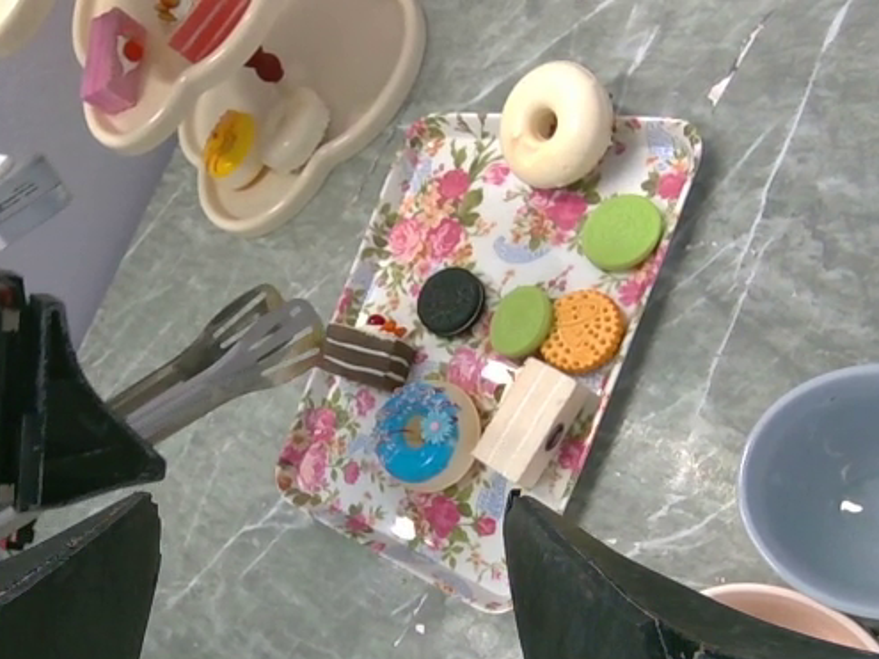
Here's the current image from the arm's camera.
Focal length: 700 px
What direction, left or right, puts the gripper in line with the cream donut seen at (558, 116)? Right
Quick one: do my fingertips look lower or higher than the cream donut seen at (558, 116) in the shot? Lower
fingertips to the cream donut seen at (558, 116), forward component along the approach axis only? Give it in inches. About 12.2 in
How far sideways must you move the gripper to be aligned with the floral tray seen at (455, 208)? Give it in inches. Right 2.8 in
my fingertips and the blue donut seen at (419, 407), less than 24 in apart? Yes
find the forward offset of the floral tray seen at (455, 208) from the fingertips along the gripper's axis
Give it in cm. About 34.1 cm
